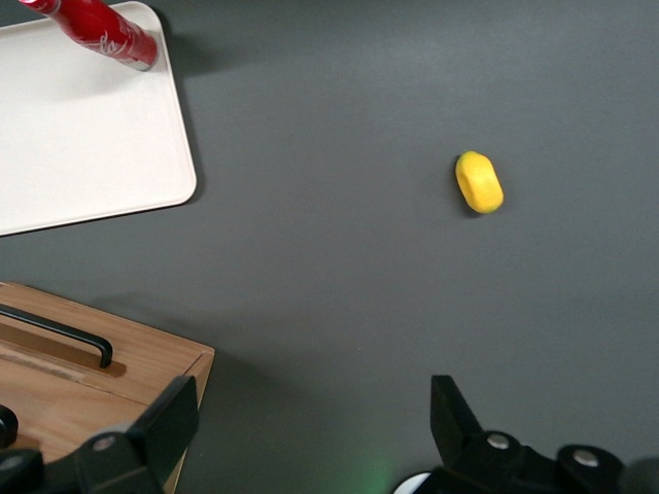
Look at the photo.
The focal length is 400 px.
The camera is 57 cm above the tabletop.
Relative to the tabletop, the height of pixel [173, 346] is 3 cm.
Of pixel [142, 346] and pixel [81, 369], pixel [81, 369] is higher.
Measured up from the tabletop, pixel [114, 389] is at 16 cm.
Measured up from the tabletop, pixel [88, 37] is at 12 cm.
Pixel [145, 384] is 14 cm above the tabletop.
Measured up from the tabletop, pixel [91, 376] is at 15 cm.
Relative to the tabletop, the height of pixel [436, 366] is 0 cm.
